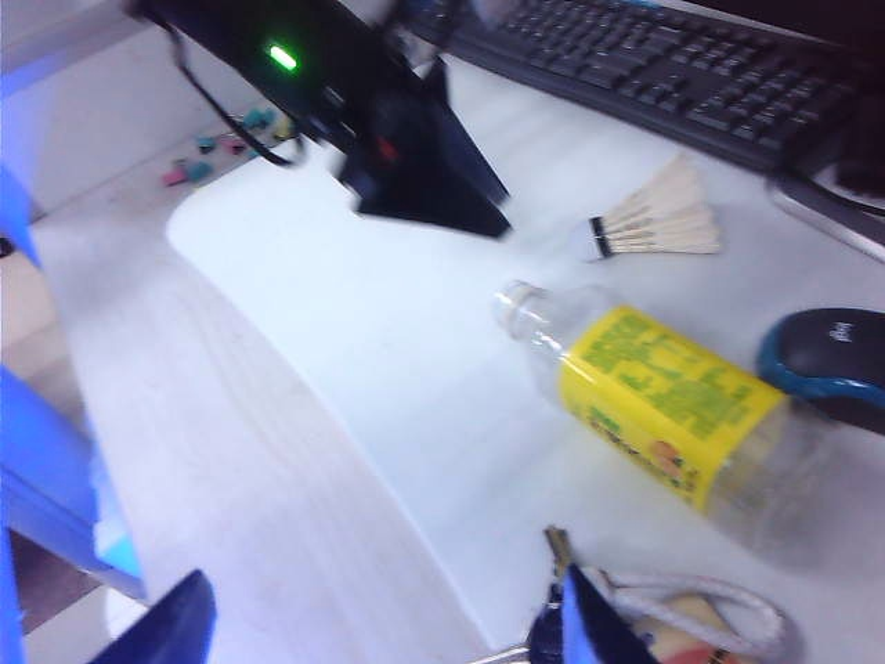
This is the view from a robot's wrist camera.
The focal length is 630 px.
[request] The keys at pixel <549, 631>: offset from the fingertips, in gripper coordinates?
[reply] right 1.9 inches, then down 6.2 inches, then forward 3.7 inches
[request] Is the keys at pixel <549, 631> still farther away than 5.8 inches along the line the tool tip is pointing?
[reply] no
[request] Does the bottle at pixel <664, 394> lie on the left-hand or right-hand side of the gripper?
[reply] right
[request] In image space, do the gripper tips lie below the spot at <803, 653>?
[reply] no
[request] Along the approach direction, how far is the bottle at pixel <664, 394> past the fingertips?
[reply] approximately 6.2 inches
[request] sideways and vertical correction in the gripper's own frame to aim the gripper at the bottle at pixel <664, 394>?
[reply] right 3.9 inches, then down 3.3 inches
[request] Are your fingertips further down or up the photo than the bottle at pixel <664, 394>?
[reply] down
